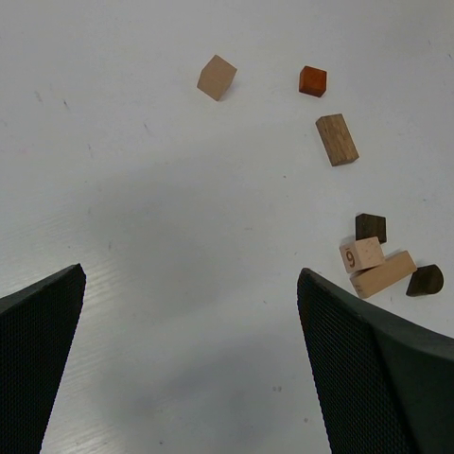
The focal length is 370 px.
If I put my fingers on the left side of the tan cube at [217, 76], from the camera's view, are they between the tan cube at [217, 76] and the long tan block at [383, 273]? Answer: no
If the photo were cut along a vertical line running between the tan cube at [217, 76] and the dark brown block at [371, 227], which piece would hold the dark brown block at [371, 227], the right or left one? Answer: right
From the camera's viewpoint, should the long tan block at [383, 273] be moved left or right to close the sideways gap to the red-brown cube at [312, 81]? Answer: left
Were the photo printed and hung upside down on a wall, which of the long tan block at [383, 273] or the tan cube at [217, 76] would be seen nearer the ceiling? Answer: the long tan block
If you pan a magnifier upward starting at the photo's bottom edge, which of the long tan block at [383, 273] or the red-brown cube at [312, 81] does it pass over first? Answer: the long tan block
